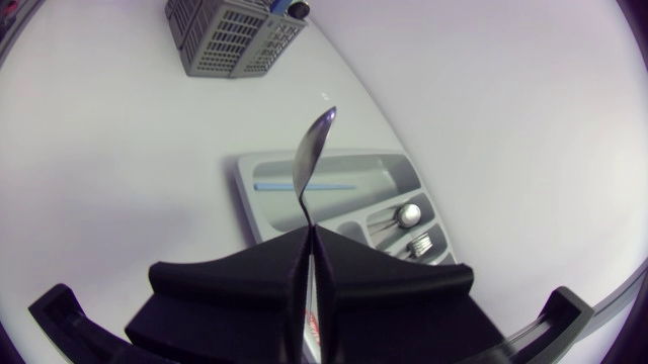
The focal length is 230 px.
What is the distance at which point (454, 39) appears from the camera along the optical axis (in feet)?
1.58

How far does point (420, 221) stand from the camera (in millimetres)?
407

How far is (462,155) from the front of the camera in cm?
53.6

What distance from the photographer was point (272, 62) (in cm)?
32.6

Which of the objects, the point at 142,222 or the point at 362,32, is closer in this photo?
the point at 142,222

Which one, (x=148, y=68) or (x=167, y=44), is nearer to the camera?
(x=148, y=68)

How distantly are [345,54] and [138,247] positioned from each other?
779mm

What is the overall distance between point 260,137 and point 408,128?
0.49 m

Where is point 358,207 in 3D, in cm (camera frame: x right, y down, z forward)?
(6.8, 5.7, 34.5)

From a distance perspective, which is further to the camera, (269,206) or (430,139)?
(430,139)

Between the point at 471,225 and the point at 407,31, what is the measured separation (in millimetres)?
603

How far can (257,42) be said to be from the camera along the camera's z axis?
0.26 metres

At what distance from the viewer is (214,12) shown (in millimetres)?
189

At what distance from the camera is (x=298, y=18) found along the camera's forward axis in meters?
0.26

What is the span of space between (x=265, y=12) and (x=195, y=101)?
0.14 meters

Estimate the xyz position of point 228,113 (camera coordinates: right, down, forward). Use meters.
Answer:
(-0.109, -0.072, 0.271)

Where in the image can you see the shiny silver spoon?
(311, 160)

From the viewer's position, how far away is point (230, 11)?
0.19m
